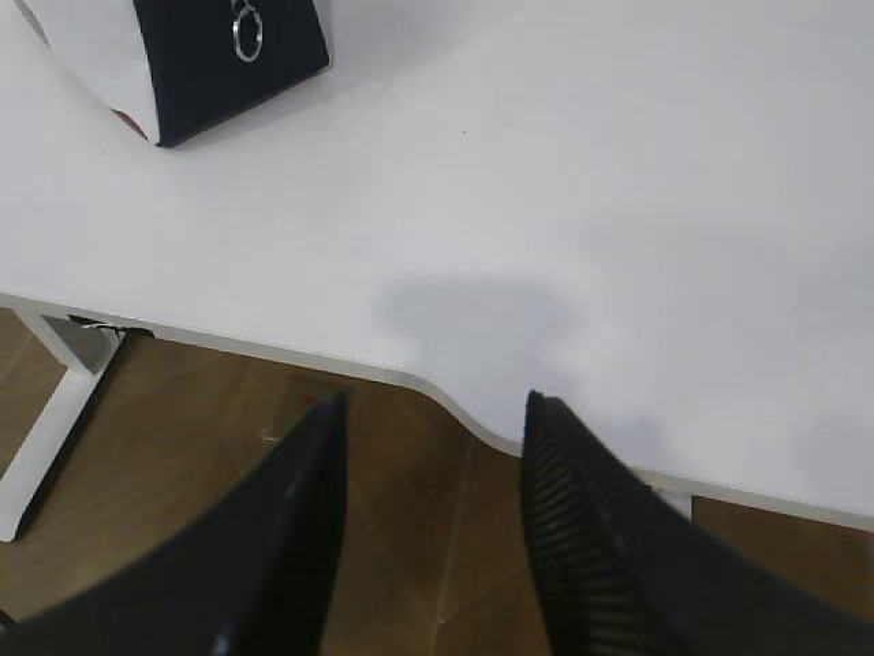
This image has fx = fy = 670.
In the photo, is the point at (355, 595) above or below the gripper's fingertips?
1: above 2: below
2: below
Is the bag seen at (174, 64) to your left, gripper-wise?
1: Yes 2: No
1: Yes
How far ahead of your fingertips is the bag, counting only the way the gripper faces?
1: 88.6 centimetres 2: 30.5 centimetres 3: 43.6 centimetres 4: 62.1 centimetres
2: 30.5 centimetres
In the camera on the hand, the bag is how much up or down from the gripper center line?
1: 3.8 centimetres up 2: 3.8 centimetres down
1: 3.8 centimetres up
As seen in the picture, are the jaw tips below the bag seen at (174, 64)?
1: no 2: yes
2: yes
